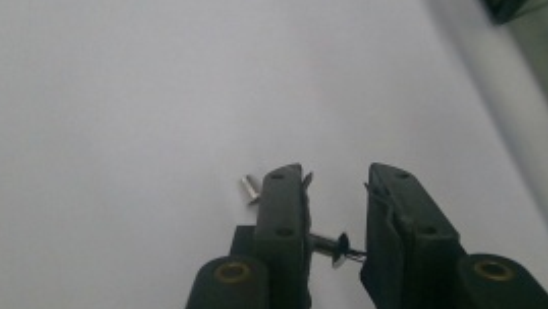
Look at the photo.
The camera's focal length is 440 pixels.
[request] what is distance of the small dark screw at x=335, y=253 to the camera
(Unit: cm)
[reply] 14.5 centimeters
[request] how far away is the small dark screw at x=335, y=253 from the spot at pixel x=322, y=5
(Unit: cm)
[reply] 9.1 centimeters
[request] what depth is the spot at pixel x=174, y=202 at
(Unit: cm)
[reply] 15.3 centimeters
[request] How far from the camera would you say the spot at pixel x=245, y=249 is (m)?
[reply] 0.083 meters
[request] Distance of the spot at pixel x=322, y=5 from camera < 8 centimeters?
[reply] no
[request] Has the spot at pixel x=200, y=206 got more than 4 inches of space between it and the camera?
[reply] yes
